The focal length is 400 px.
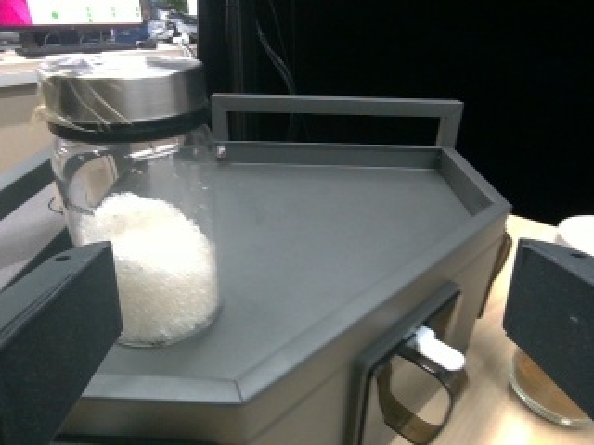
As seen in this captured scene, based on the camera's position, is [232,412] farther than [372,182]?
No

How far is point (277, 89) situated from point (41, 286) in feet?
4.117

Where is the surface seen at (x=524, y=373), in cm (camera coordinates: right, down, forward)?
(13.7, 9.1, 24.7)

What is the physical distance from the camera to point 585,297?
75 millimetres

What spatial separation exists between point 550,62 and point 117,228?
854 millimetres

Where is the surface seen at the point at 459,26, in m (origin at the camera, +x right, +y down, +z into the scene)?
(0.339, -0.410, 0.855)

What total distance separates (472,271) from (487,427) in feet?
0.346

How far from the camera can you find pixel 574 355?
0.079 meters

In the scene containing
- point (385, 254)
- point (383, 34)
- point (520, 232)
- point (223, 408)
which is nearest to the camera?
point (223, 408)

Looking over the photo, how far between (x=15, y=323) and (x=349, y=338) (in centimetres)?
11.0

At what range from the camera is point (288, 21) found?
3.810 ft

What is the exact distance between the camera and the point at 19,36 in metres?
1.416

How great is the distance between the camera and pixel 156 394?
11.3 centimetres

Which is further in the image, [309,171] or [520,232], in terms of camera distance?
[520,232]

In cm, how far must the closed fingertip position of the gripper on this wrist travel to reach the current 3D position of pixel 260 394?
4.5

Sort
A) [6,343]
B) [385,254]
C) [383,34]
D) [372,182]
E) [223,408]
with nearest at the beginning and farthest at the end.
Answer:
[6,343] → [223,408] → [385,254] → [372,182] → [383,34]

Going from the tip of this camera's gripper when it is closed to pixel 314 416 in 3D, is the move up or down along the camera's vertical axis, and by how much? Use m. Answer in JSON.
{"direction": "down", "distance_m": 0.063}

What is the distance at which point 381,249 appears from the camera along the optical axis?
240 mm

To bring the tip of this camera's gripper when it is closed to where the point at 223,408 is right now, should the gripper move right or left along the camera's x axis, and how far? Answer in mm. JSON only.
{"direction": "left", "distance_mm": 25}

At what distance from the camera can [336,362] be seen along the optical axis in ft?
0.476

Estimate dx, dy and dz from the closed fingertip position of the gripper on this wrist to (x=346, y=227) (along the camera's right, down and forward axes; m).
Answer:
(0.027, -0.005, 0.146)

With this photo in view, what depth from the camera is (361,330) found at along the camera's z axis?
150mm

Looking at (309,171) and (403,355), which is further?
(309,171)

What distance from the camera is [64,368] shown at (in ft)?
0.223

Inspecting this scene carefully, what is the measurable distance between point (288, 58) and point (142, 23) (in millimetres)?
817

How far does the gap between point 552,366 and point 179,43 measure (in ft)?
5.926

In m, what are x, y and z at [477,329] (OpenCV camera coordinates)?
(0.144, 0.085, 0.327)
